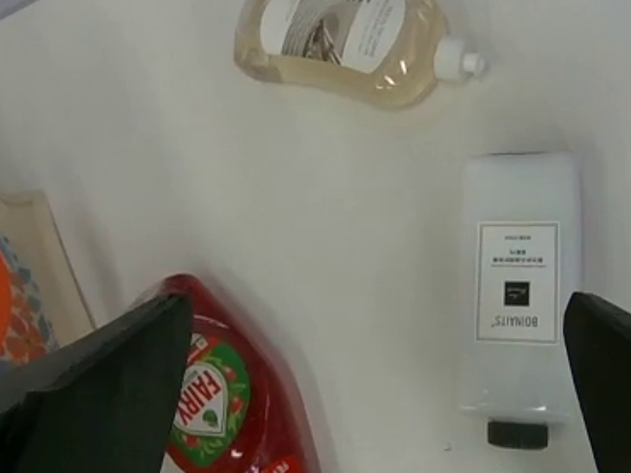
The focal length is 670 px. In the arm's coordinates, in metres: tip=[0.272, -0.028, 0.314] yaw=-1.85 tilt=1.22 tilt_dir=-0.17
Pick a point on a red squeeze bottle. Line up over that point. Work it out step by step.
Red squeeze bottle: pixel (233, 441)
Where the gripper would land: (509, 396)
Gap right in the image ≈ -0.175 m
Gap up in the image ≈ -0.023 m
Image right, in the arm's axes = (cos(yaw), sin(yaw)) = (cos(-1.85), sin(-1.85)) = (-0.276, -0.961)
Image up, in the arm's axes = (-sin(yaw), cos(yaw)) = (0.961, -0.276)
Move = gap right × image right + gap up × image up = -0.175 × (-0.276, -0.961) + (-0.023) × (0.961, -0.276) = (0.026, 0.175) m
Target = tip + move = (0.272, -0.028) + (0.026, 0.175) = (0.298, 0.147) m
Length of the move = √(0.026² + 0.175²) = 0.177 m
Lined up before moving (within 0.02 m)? 0.177 ≥ 0.02, so no
